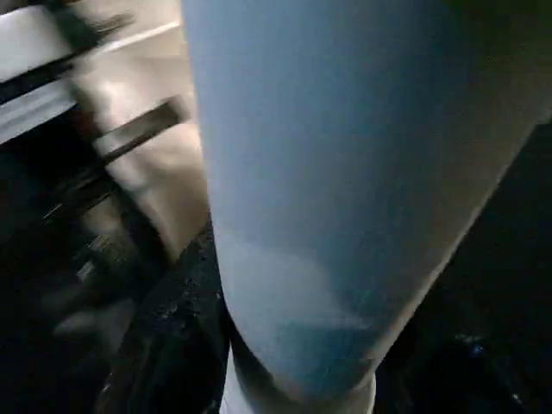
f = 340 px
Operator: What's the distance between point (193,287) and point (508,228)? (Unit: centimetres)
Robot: 19.3 cm
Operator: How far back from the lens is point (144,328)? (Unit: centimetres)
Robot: 5.9 cm
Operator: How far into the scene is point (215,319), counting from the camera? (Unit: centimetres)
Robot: 6.9 cm
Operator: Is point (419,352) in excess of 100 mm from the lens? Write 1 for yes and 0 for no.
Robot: 0
